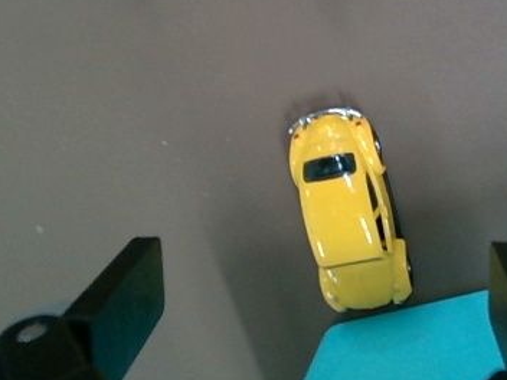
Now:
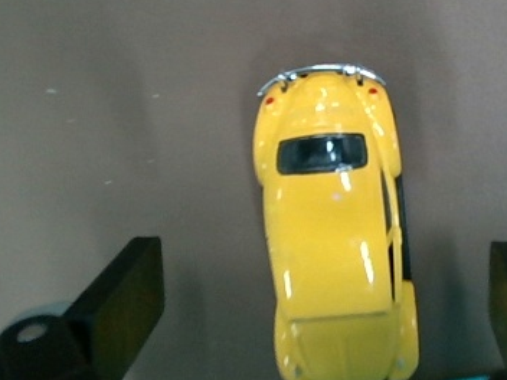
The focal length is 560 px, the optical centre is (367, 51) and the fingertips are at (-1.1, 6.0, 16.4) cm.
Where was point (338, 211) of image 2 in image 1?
[343, 201]
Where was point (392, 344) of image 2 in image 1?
[390, 277]
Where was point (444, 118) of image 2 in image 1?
[412, 133]
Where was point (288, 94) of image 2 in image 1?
[307, 131]
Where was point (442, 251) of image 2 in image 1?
[421, 216]
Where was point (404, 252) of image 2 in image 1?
[394, 219]
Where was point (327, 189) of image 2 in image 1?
[335, 188]
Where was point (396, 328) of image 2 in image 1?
[391, 267]
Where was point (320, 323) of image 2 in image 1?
[343, 268]
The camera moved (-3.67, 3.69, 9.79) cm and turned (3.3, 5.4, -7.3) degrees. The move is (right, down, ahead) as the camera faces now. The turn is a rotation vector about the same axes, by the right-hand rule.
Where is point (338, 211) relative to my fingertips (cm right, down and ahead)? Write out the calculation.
Match in image 1: (343, 201)
Lens distortion: small
Without the rotation = (343, 201) rotated by (-3.3, -5.4, 7.3) degrees = (267, 230)
Shift in x = 267 - 338 = -71 px
Pixels from centre = 267 - 367 = -100 px
Depth = (focal length * move right - pixels from centre * move ahead) / shift = (560 * (-3.67) - (-100) * 9.79) / (-71) = (-2055.2 - (-979)) / (-71) = -1076.2 / (-71) = 15.2 cm
Right of the camera = (x - centre x) * depth / focal length = (338 - 367) * 15.2 / 560 = -0.8 cm
Down from the camera = (y - centre y) * depth / focal length = (211 - 51) * 15.2 / 560 = 4.3 cm
Offset = (right, down, depth) - fingertips = (-0.8, 4.3, 15.2) - (-1.1, 6.0, 16.4) = (0.3, -1.7, -1.2) cm
Between the fingers? maybe
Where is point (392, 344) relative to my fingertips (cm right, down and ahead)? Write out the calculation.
Match in image 1: (390, 277)
Lens distortion: small
Without the rotation = (390, 277) rotated by (-3.3, -5.4, 7.3) degrees = (305, 314)
Shift in x = 305 - 392 = -87 px
Pixels from centre = 305 - 367 = -62 px
Depth = (focal length * move right - pixels from centre * move ahead) / shift = (560 * (-3.67) - (-62) * 9.79) / (-87) = (-2055.2 - (-606.98)) / (-87) = -1448.22 / (-87) = 16.6 cm
Right of the camera ≈ 0.7 cm
Down from the camera ≈ 8.8 cm
Offset = (right, down, depth) - fingertips = (0.7, 8.8, 16.6) - (-1.1, 6.0, 16.4) = (1.8, 2.8, 0.2) cm
Between the fingers? no
